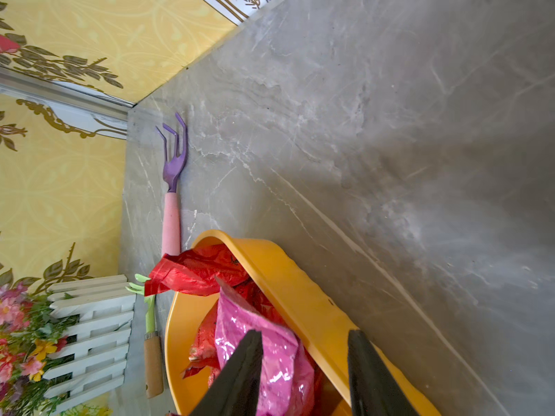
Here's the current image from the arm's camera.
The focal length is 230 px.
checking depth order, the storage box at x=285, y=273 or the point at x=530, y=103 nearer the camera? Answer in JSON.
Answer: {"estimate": "point at x=530, y=103"}
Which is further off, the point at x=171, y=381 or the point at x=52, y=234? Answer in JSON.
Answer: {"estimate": "point at x=52, y=234"}
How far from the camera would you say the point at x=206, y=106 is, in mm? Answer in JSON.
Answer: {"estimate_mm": 358}
